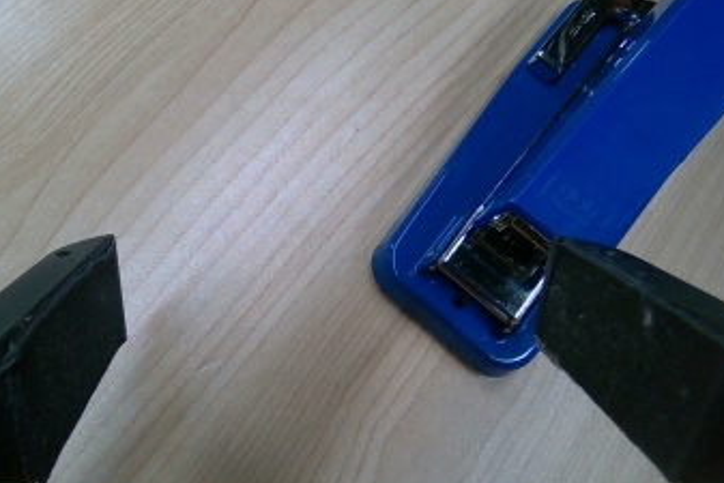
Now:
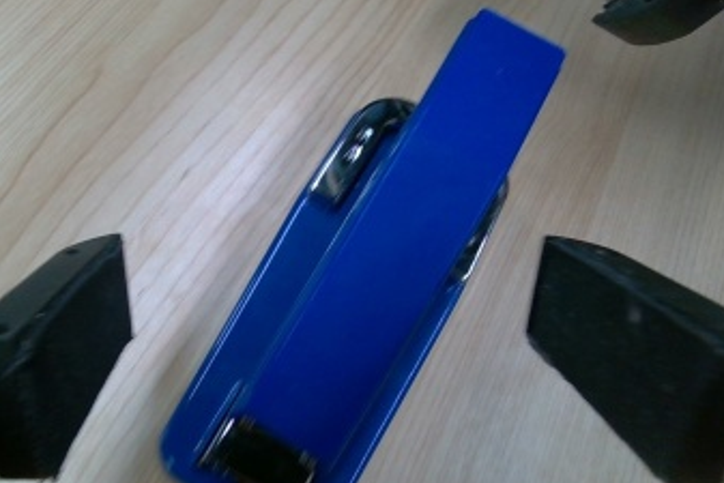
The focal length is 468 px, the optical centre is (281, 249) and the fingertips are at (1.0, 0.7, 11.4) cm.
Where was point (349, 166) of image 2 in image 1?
[572, 42]
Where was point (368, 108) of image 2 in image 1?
out of view
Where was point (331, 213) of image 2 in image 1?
[549, 85]
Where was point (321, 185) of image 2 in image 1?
[547, 53]
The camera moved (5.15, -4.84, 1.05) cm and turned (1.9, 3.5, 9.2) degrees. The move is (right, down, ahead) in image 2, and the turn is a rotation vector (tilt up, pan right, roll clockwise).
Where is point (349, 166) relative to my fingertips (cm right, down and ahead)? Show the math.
Match in image 1: (572, 42)
Lens distortion: small
Without the rotation = (572, 42) rotated by (-1.9, -3.5, -9.2) degrees = (497, 27)
Parallax in x = 497 − 349 = 148 px
Pixels from centre = 497 − 281 = 216 px
Depth = (focal length × move right − pixels from centre × move ahead) ÷ parallax = (468 × 5.15 − 216 × 1.05) ÷ 148 = (2410.2 − 226.8) ÷ 148 = 2183.4 ÷ 148 = 14.8 cm
Right of the camera = (x − centre x) × depth ÷ focal length = (349 − 281) × 14.8 ÷ 468 = 2.2 cm
Down from the camera = (y − centre y) × depth ÷ focal length = (166 − 249) × 14.8 ÷ 468 = -2.6 cm
Offset = (right, down, depth) − fingertips = (2.2, -2.6, 14.8) − (1.0, 0.7, 11.4) = (1.2, -3.3, 3.4) cm
Between the fingers? no
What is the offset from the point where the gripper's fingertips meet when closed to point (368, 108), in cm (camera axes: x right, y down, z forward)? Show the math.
Match in image 1: out of view, so can't triangulate
Depth ≈ 14.6 cm
Right of the camera = (x − centre x) × depth ÷ focal length = (368 − 281) × 14.6 ÷ 468 = 2.7 cm
Down from the camera = (y − centre y) × depth ÷ focal length = (108 − 249) × 14.6 ÷ 468 = -4.4 cm
Offset = (right, down, depth) − fingertips = (2.7, -4.4, 14.6) − (1.0, 0.7, 11.4) = (1.7, -5.1, 3.2) cm
Between the fingers? no
